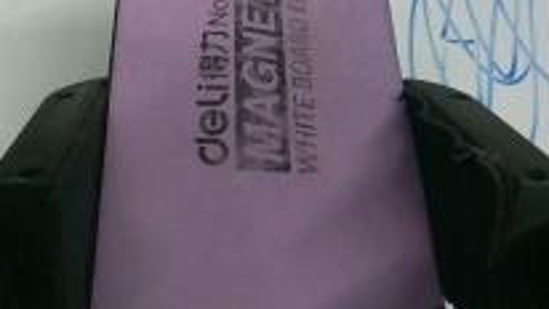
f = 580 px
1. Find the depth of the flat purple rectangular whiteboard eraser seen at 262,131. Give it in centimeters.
About 8.6 centimeters.
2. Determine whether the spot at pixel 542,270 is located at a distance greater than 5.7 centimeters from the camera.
Yes.
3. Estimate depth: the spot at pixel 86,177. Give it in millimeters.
About 76 millimeters.
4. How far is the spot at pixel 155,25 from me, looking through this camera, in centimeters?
About 9.1 centimeters.
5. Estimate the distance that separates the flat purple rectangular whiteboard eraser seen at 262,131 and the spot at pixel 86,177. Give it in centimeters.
About 2.6 centimeters.
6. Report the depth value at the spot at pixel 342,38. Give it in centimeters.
About 9.5 centimeters.
